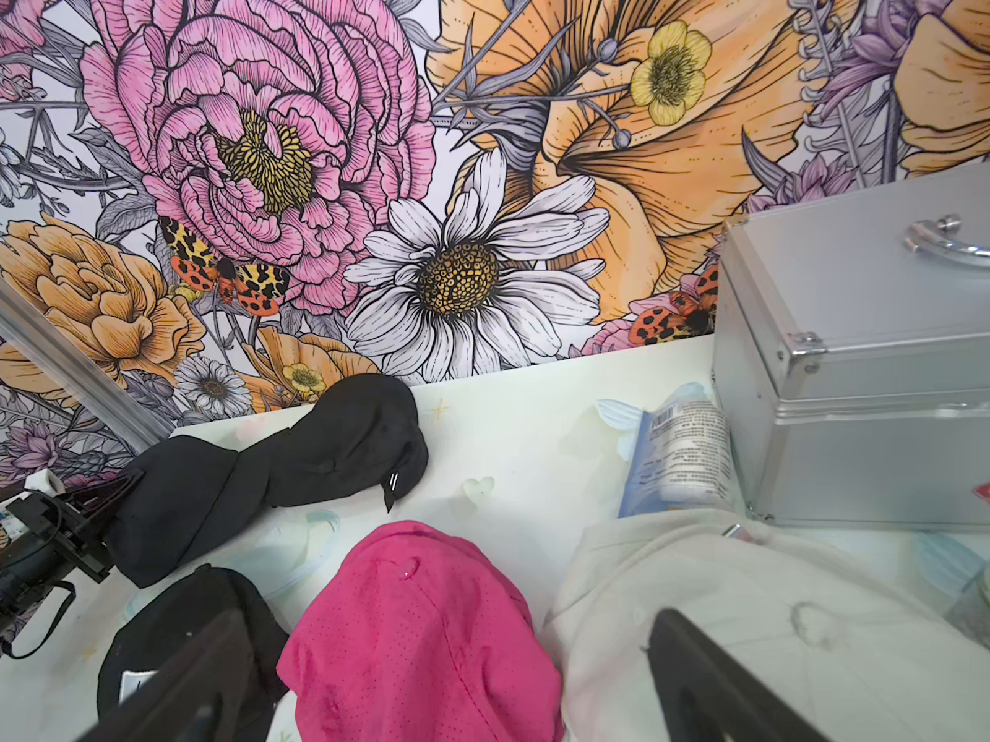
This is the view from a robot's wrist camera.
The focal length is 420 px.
**How much further along its pointing direction must the tool tip go to reach the level of the pink cap? Answer in a sentence.**
Measured along the approach axis, the fingertips are short of the pink cap by 93 millimeters.

**Could you tell me the side and height adjustment to line the gripper up with the pink cap? Answer in a sentence.**
To point right at the pink cap, I need to shift 21 millimeters left and 159 millimeters down.

